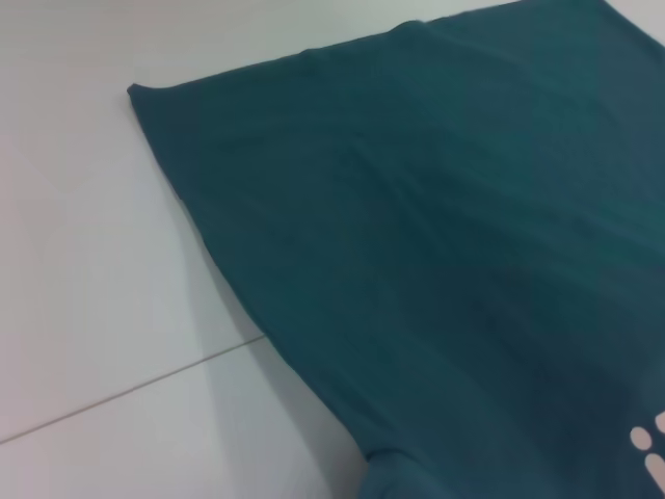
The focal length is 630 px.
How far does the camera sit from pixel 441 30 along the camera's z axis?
67.3cm

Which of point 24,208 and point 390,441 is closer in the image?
point 390,441

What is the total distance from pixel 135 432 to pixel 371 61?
42.5 cm

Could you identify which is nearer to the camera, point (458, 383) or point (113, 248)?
point (458, 383)

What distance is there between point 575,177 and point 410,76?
0.621 feet

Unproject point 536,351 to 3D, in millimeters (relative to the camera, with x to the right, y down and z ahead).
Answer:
(139, 65, 421)

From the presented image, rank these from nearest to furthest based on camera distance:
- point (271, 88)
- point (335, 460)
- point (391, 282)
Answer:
1. point (335, 460)
2. point (391, 282)
3. point (271, 88)

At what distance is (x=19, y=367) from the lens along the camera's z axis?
1.346 feet

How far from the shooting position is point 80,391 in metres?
0.402

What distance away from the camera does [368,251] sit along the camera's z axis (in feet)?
1.567

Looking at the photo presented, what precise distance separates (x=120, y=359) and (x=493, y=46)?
48.6 cm

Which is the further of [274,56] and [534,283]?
[274,56]

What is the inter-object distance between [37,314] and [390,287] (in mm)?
244

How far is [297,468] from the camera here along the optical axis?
14.64 inches

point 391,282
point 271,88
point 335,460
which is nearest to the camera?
point 335,460

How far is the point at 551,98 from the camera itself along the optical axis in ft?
1.992

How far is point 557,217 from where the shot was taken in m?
0.503

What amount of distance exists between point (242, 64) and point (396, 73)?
154 mm

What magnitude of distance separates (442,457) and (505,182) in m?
0.251

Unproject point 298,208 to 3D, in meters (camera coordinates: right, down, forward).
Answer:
(-0.022, -0.036, 0.505)

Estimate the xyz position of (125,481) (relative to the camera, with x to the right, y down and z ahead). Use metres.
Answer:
(-0.115, 0.131, 0.366)

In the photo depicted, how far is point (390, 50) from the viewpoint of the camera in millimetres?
653

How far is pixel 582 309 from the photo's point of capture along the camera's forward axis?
44.5 cm
